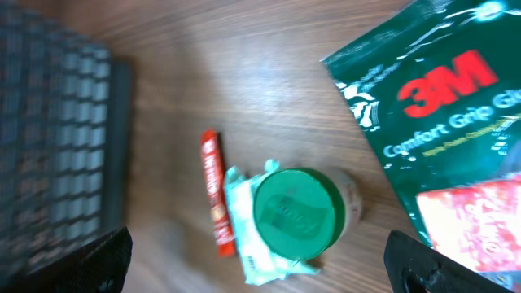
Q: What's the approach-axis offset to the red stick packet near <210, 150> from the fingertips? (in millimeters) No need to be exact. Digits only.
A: 230
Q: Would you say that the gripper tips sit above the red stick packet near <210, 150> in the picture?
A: no
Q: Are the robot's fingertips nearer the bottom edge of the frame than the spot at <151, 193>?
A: yes
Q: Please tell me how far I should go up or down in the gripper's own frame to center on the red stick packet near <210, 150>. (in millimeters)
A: 73 down
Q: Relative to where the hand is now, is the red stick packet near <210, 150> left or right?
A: left
